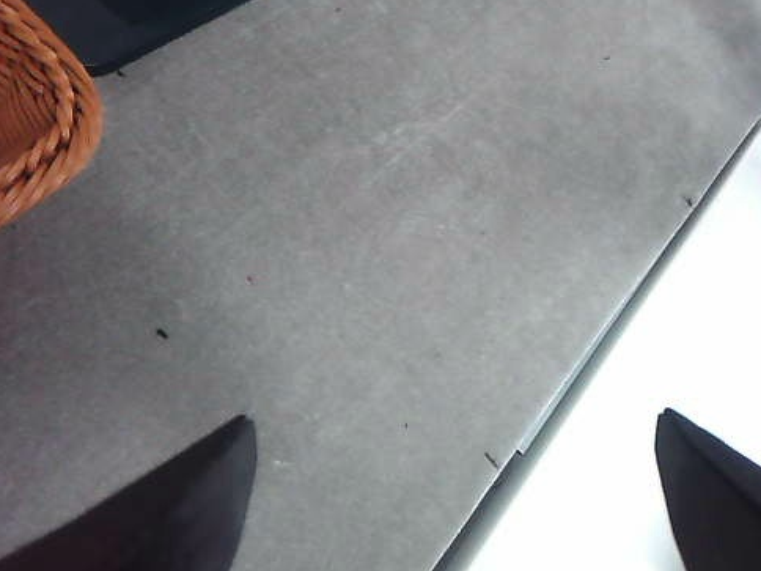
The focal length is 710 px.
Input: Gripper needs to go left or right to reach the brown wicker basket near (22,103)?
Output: Left
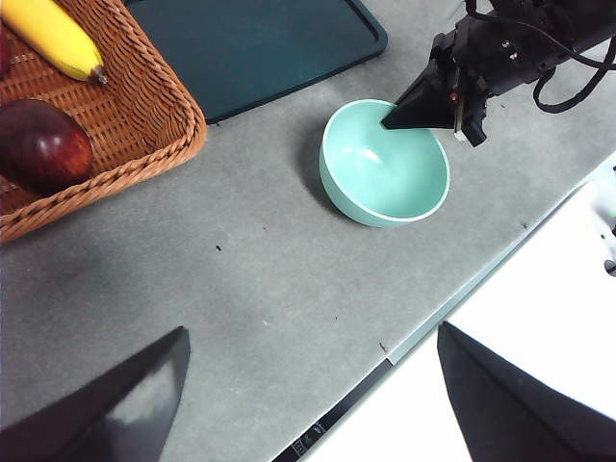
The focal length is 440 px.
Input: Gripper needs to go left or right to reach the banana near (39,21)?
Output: Left
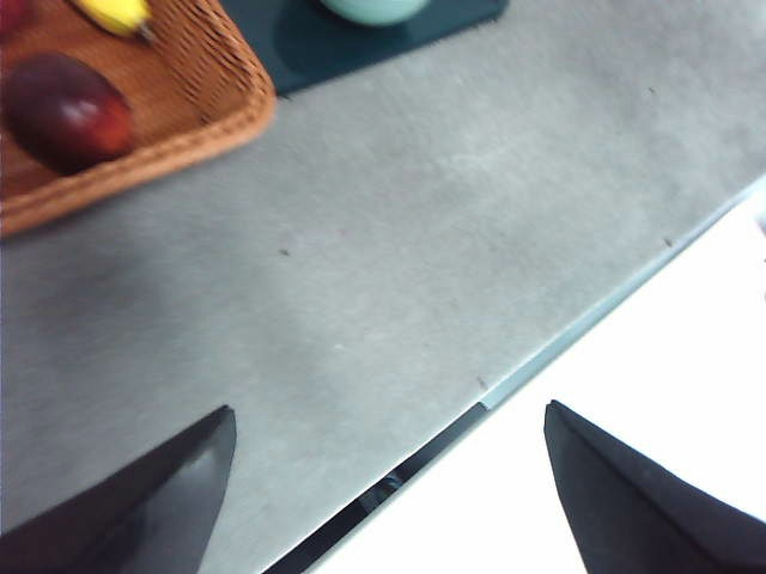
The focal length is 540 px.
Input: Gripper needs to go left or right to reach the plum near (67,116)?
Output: Left
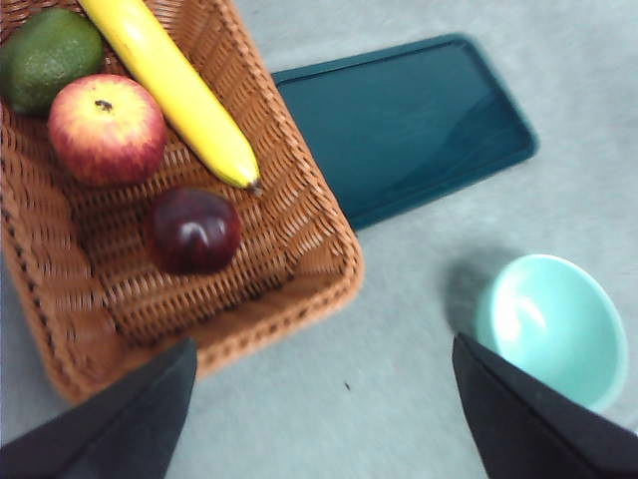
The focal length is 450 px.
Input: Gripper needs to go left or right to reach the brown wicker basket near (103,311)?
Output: Left
